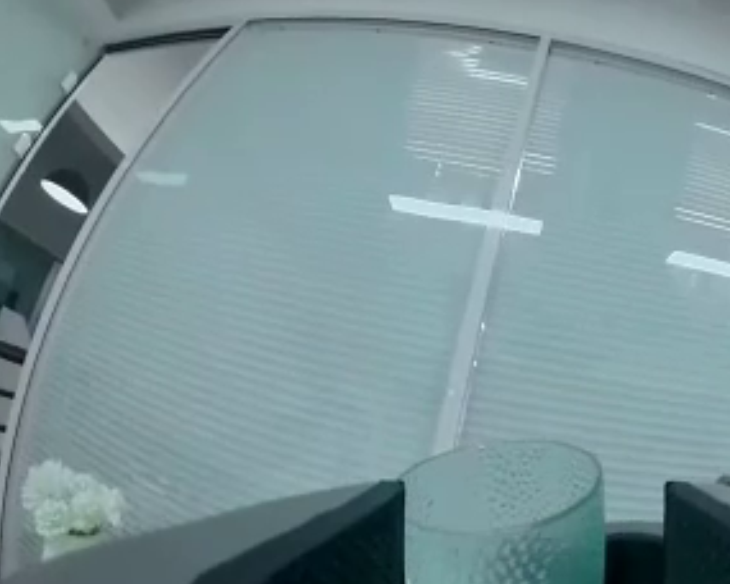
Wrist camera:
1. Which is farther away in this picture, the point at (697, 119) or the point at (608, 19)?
point at (608, 19)
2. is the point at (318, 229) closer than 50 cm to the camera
no
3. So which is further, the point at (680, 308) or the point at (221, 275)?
point at (221, 275)
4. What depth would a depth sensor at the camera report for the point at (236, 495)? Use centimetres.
72.4
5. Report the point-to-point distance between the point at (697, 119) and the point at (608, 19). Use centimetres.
51.2
